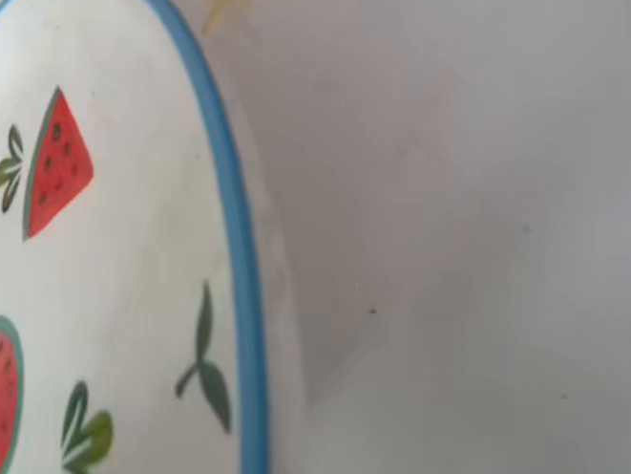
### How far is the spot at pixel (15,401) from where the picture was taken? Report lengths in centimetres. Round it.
14 centimetres

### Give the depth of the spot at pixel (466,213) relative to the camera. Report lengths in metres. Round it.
0.14 metres

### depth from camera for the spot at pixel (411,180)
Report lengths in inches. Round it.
6 inches

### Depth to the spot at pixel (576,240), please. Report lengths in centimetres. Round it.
13 centimetres

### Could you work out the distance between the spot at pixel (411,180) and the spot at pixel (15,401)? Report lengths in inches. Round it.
4 inches

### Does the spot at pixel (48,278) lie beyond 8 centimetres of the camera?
yes

